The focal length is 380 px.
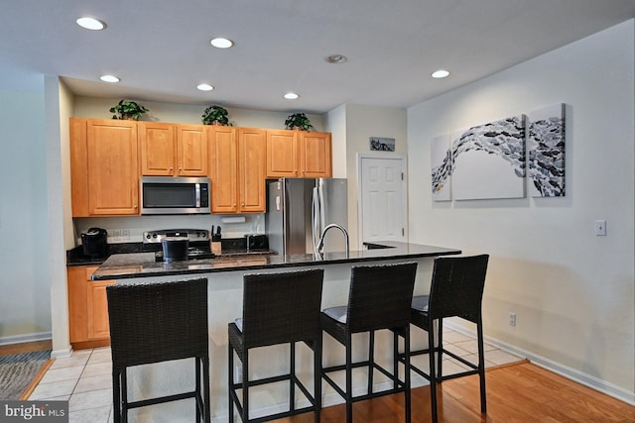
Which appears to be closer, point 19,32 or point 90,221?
point 19,32

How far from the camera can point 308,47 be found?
2.99m

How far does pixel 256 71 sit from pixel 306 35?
0.88 meters

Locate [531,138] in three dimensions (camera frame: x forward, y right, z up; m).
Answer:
(3.32, 1.85, 0.63)

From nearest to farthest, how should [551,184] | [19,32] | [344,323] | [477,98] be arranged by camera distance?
[344,323] → [19,32] → [551,184] → [477,98]

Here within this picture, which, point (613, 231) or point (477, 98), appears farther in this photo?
point (477, 98)

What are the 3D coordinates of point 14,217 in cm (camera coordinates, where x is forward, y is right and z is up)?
(406, -321, -6)

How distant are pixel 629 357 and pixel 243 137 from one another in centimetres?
406

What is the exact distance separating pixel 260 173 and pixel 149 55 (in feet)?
6.09

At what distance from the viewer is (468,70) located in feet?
11.8

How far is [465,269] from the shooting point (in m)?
2.50

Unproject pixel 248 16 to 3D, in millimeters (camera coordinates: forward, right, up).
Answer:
(2479, -445, 1263)

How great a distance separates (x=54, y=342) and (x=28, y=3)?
9.47ft

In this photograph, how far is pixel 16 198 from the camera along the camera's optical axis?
4062mm

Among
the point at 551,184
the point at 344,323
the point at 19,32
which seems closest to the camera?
the point at 344,323

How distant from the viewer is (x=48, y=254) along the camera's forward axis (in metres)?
4.15

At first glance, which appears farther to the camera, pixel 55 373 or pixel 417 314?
pixel 55 373

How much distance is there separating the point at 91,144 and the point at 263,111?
2010mm

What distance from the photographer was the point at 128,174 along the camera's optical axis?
13.5 ft

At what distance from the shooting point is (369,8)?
7.90 ft

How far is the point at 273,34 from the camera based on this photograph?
2744mm

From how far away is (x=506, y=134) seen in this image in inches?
139

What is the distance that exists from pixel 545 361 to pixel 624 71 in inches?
91.7
